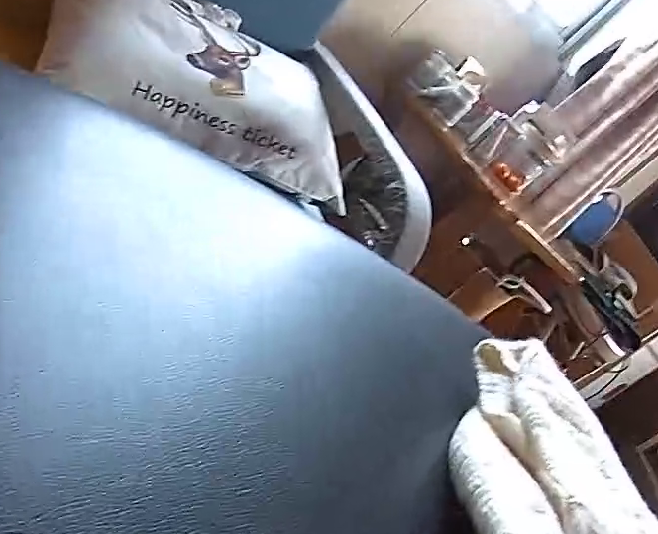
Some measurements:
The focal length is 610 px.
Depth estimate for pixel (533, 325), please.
194.8 cm
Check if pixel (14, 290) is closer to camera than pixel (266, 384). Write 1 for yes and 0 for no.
1
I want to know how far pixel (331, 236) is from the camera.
49.8 cm
